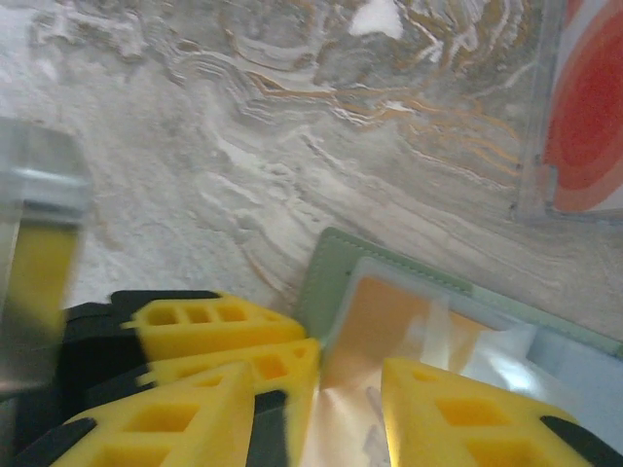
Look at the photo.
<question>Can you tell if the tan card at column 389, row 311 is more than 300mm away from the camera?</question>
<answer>No</answer>
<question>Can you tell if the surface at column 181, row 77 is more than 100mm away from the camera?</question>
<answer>Yes</answer>
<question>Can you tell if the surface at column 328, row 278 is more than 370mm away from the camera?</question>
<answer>No</answer>
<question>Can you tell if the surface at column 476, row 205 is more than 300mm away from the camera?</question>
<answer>No</answer>
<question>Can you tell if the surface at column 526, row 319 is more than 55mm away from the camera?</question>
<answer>Yes</answer>
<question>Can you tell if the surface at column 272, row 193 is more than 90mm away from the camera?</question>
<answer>Yes</answer>
